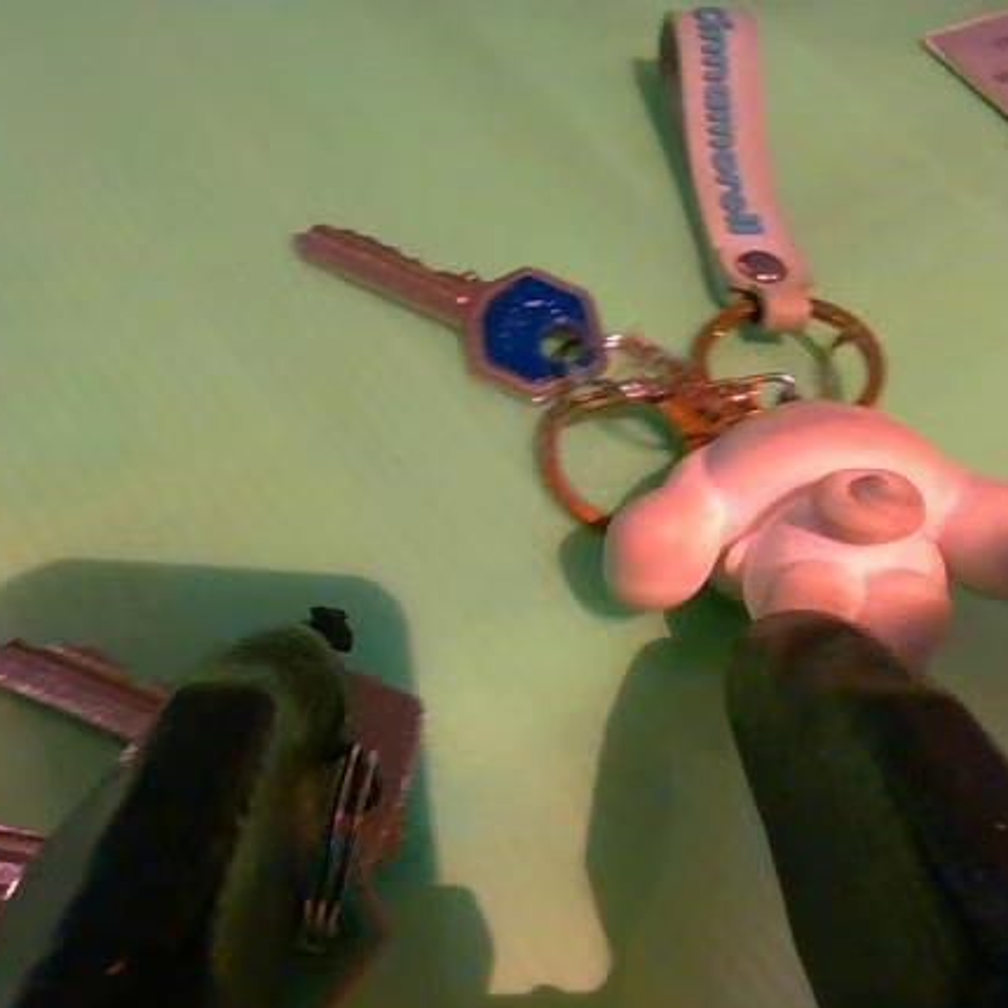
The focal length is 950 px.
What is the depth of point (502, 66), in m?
0.180
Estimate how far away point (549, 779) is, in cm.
11.6
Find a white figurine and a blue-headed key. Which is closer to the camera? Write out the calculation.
White figurine: pixel (819, 505), depth ~ 11.5 cm
Blue-headed key: pixel (533, 338), depth ~ 14.6 cm
Depths: 11.5 < 14.6
Closer: white figurine
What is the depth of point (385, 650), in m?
0.121
